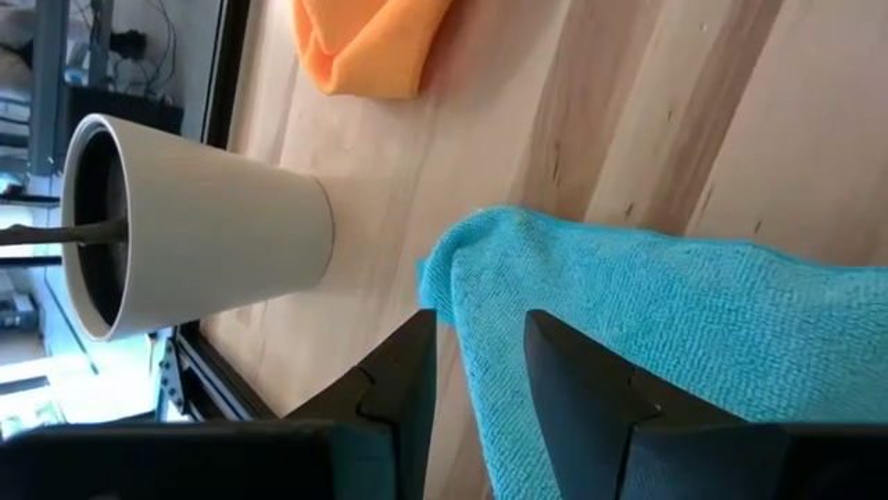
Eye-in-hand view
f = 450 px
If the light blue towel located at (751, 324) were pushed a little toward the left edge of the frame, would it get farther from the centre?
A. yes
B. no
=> B
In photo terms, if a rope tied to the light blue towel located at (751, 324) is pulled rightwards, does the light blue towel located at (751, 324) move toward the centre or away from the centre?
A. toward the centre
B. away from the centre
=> B
